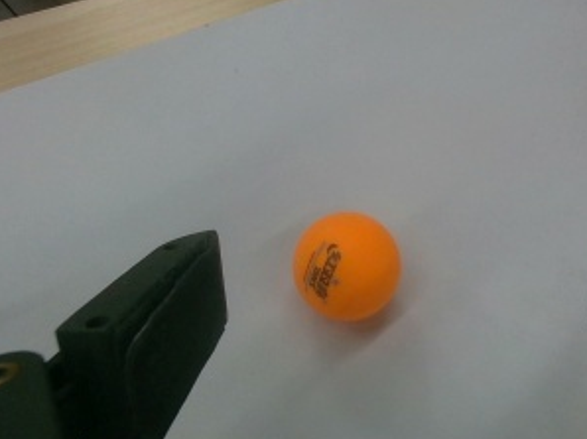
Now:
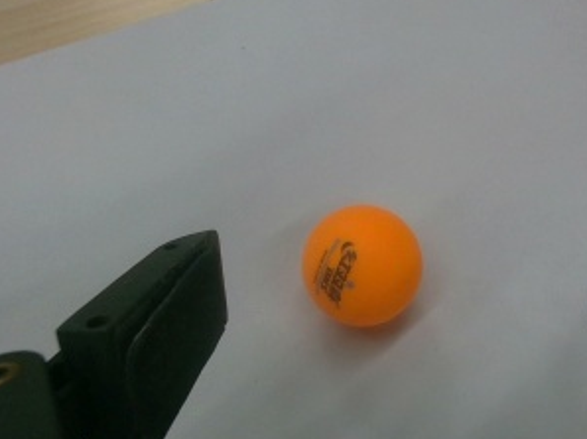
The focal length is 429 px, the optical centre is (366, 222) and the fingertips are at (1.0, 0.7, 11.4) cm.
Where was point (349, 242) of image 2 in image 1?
[334, 244]
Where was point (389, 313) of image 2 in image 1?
[371, 309]
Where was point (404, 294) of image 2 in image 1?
[385, 291]
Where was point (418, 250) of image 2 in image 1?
[397, 251]
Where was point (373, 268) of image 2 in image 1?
[355, 267]
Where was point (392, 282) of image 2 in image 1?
[373, 280]
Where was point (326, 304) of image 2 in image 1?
[314, 300]
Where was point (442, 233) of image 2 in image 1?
[422, 237]
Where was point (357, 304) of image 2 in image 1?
[342, 300]
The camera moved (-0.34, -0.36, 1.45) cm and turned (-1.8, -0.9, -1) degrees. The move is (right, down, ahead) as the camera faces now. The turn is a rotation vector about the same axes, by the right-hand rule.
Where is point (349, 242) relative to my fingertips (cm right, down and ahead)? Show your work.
Match in image 1: (334, 244)
Lens distortion: small, but the shift is too small to rely on once the turn is undone
Estimated depth ≈ 12.7 cm
Right of the camera = (x − centre x) × depth / focal length = (349 − 366) × 12.7 / 429 = -0.5 cm
Down from the camera = (y − centre y) × depth / focal length = (242 − 222) × 12.7 / 429 = 0.6 cm
From the fingertips = (right, down, depth) − fingertips = (-0.5, 0.6, 12.7) − (1.0, 0.7, 11.4) = (-1.5, -0.1, 1.3) cm
Would the fingertips close on that exact spot? maybe
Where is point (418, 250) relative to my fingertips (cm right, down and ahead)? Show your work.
Match in image 1: (397, 251)
Lens distortion: small
Corrected for the turn = (397, 251) rotated by (1.8, 0.9, 1) degrees = (403, 238)
Shift in x = 403 − 418 = -15 px
Pixels from centre = 403 − 366 = 37 px
Depth = (focal length × move right − pixels from centre × move ahead) / shift = (429 × (-0.34) − 37 × 1.45) / (-15) = (-145.86 − 53.65) / (-15) = -199.51 / (-15) = 13.3 cm
Right of the camera = (x − centre x) × depth / focal length = (418 − 366) × 13.3 / 429 = 1.6 cm
Down from the camera = (y − centre y) × depth / focal length = (250 − 222) × 13.3 / 429 = 0.9 cm
From the fingertips = (right, down, depth) − fingertips = (1.6, 0.9, 13.3) − (1.0, 0.7, 11.4) = (0.6, 0.2, 1.9) cm
Would the fingertips close on that exact spot? no
